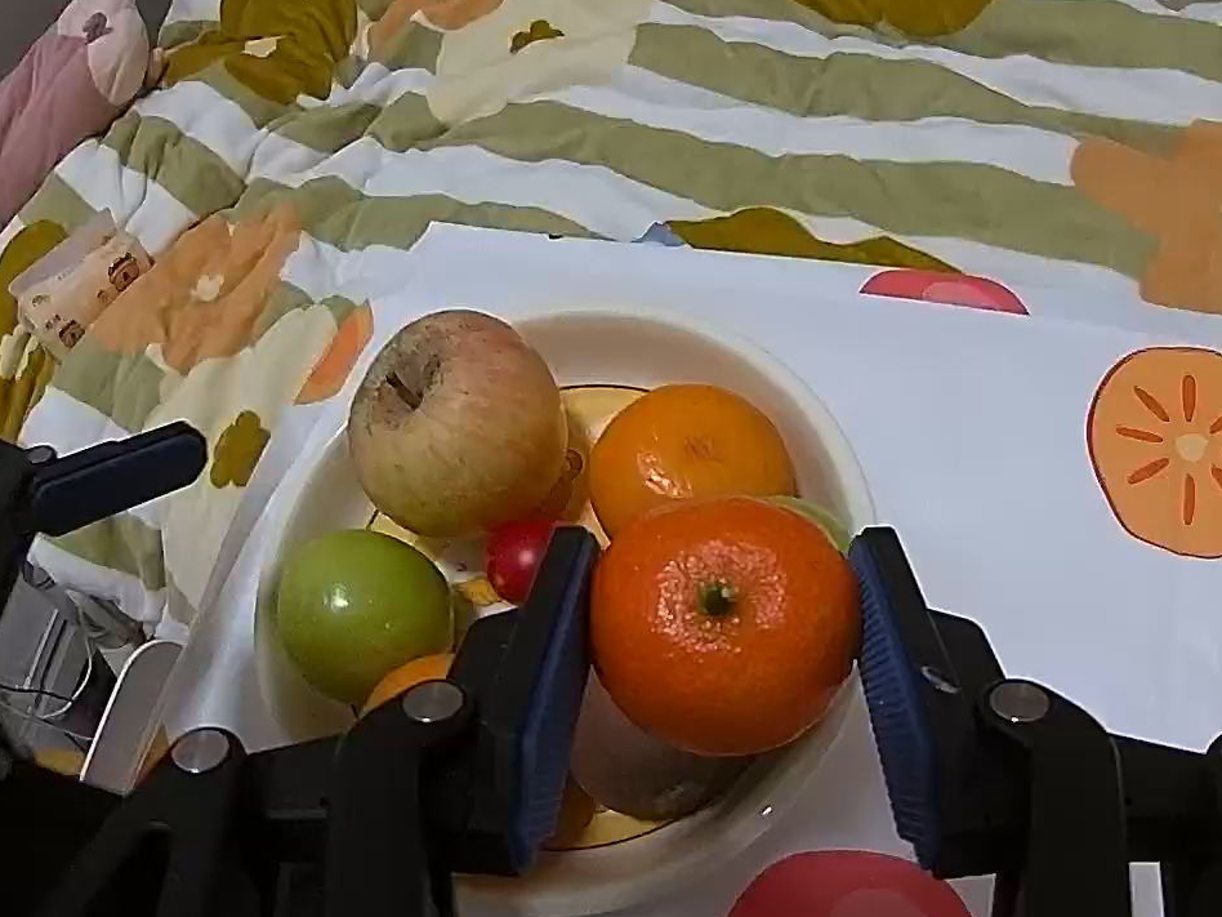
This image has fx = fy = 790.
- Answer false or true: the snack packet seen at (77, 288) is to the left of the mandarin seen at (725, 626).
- True
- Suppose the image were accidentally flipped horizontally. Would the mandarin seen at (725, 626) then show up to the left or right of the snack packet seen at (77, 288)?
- Left
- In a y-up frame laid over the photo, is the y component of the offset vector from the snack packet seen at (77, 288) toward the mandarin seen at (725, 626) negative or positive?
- Negative
